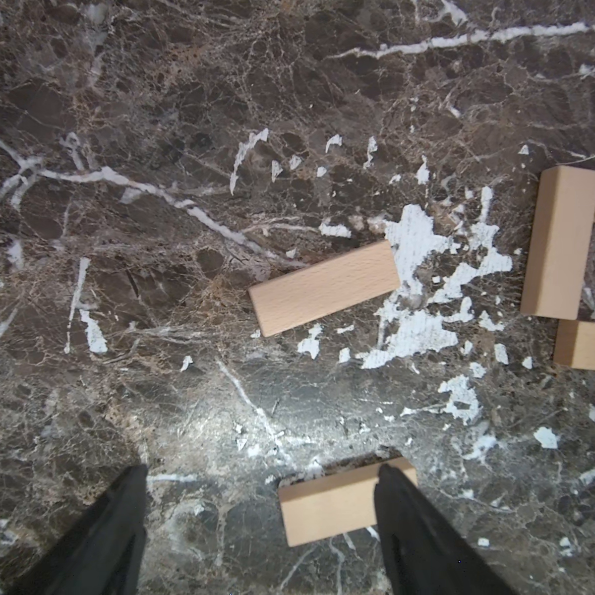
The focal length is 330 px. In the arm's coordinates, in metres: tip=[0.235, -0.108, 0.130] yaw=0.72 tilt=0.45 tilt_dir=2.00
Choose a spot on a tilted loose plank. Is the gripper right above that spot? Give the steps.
Tilted loose plank: pixel (327, 288)
Spot straight below the gripper: (236, 373)
Gap right in the picture ≈ 0.053 m
Gap up in the picture ≈ 0.050 m
Picture right, in the arm's axes = (cos(yaw), sin(yaw)) = (cos(0.72), sin(0.72)) = (0.752, 0.659)
Picture up, in the arm's axes = (-sin(yaw), cos(yaw)) = (-0.659, 0.752)
Move = gap right × picture right + gap up × picture up = 0.053 × (0.752, 0.659) + 0.050 × (-0.659, 0.752) = (0.007, 0.073) m
Target = tip + move = (0.235, -0.108) + (0.007, 0.073) = (0.242, -0.035) m
Distance to move = √(0.007² + 0.073²) = 0.073 m
Lined up (within 0.02 m)? 0.073 ≥ 0.02, so no
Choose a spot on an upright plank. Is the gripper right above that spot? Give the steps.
Upright plank: pixel (561, 242)
Spot straight below the gripper: (236, 373)
Gap right in the picture ≈ 0.205 m
Gap up in the picture ≈ 0.077 m
Picture right, in the arm's axes = (cos(yaw), sin(yaw)) = (cos(0.72), sin(0.72)) = (0.752, 0.659)
Picture up, in the arm's axes = (-sin(yaw), cos(yaw)) = (-0.659, 0.752)
Move = gap right × picture right + gap up × picture up = 0.205 × (0.752, 0.659) + 0.077 × (-0.659, 0.752) = (0.103, 0.193) m
Target = tip + move = (0.235, -0.108) + (0.103, 0.193) = (0.338, 0.085) m
Distance to move = √(0.103² + 0.193²) = 0.219 m
Lined up (within 0.02 m)? 0.219 ≥ 0.02, so no
